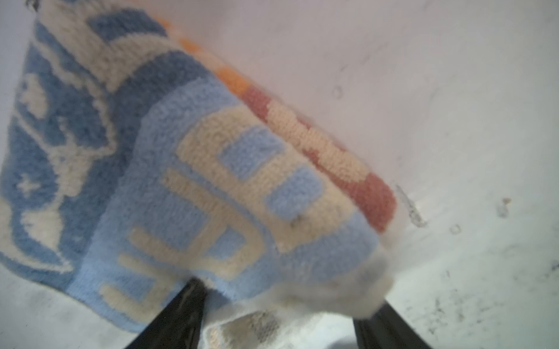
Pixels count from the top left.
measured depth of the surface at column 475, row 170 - 0.07 m
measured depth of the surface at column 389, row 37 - 0.06 m
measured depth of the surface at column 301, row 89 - 0.07 m
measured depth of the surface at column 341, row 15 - 0.06 m
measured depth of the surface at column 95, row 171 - 0.06 m
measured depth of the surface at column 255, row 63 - 0.07 m
